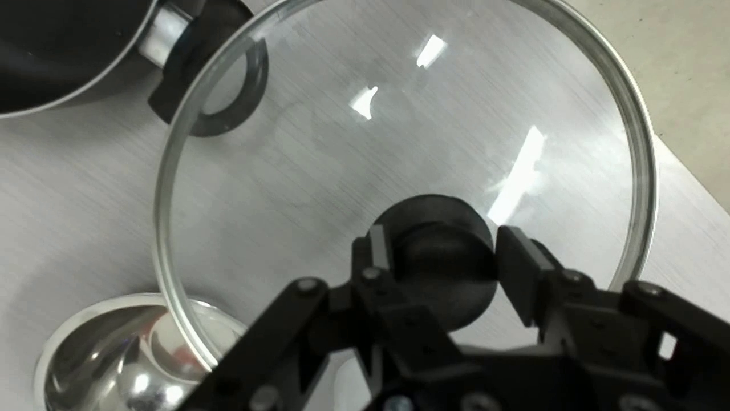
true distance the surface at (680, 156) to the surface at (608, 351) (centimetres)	39.6
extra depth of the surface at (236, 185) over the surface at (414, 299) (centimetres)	20.8
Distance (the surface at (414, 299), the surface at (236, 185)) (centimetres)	25.2
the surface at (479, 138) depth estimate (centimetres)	36.5
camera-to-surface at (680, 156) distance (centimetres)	39.4
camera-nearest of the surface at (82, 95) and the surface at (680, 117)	surface at (82, 95)
